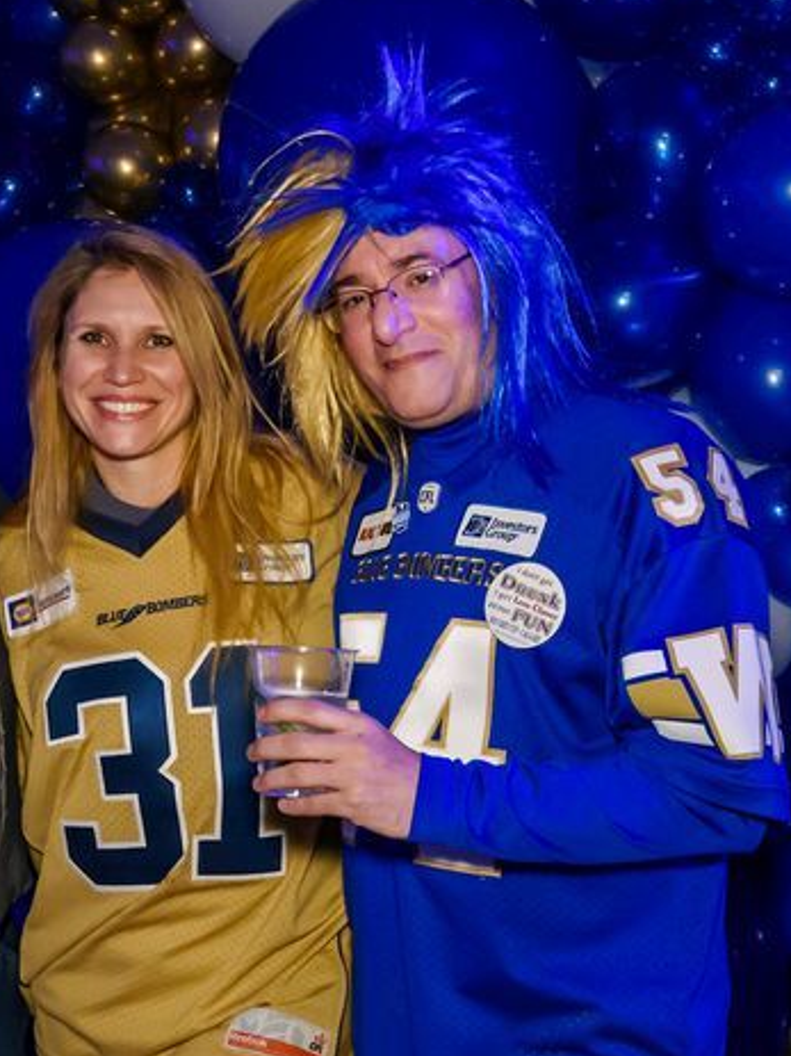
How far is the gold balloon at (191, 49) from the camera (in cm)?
356.4
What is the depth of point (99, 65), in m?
3.580
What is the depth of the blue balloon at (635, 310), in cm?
282.2
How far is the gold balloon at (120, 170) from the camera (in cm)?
356.8
